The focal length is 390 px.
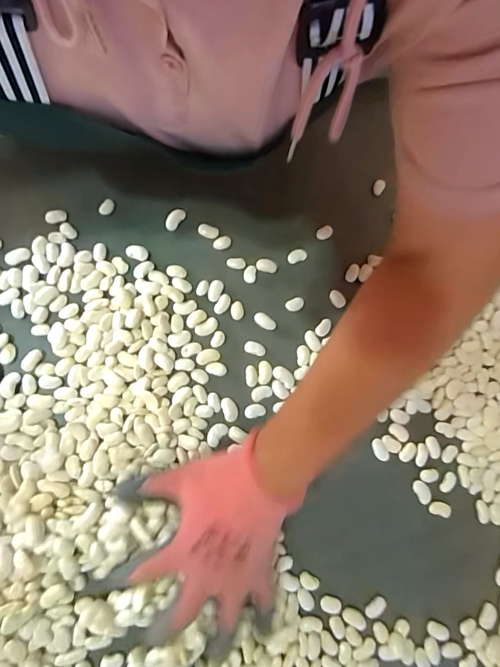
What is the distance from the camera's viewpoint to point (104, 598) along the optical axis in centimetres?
33.4

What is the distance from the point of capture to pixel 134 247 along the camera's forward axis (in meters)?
0.383

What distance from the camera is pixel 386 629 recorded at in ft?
1.158

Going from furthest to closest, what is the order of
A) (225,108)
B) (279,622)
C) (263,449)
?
(279,622) > (263,449) > (225,108)

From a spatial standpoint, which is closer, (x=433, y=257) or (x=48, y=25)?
(x=48, y=25)

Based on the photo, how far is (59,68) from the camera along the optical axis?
205mm

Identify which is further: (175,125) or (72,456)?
(72,456)

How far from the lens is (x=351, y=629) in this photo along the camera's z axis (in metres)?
0.349

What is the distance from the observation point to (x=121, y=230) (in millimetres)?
391

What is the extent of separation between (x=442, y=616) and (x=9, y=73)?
52.6 centimetres

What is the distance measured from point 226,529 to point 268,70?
0.980 ft

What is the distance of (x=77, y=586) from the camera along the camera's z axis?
32.8cm

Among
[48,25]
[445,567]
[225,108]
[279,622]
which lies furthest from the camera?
[445,567]

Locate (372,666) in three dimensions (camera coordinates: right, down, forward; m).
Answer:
(0.110, 0.299, 0.347)

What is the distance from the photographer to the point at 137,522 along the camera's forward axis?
32.6 centimetres

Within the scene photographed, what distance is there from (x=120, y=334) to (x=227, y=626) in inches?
10.37

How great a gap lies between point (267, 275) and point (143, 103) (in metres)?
0.202

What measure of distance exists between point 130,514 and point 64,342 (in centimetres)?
16.4

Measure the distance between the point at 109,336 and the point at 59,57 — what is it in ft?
0.738

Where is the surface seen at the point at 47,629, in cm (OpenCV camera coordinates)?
(-16.7, 24.4, 31.9)

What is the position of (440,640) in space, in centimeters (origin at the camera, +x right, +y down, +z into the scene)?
(17.5, 28.2, 35.6)

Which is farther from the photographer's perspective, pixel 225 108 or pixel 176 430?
pixel 176 430

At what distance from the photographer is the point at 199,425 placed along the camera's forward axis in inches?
14.41
